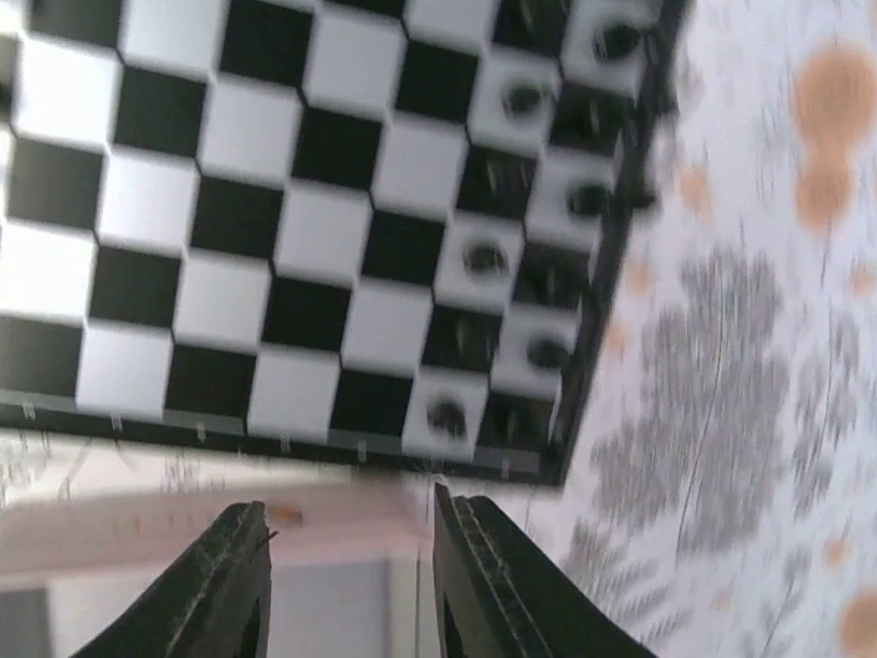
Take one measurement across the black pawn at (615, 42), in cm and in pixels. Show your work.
Physical size ≈ 2.0 cm
Opposite edges: (595, 50), (641, 34)
Size in pixels = √((641 − 595)² + (50 − 34)²) = 49 px
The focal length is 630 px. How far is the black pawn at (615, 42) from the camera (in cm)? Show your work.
Depth = focal length × physical size ÷ size in pixels = 630 × 2.0 ÷ 49 = 25.7 cm
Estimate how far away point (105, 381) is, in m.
0.235
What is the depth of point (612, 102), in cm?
24.8
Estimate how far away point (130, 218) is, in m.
0.226
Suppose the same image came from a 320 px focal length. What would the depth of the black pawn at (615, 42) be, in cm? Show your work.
Depth = focal length × physical size ÷ size in pixels = 320 × 2.0 ÷ 49 = 13.1 cm
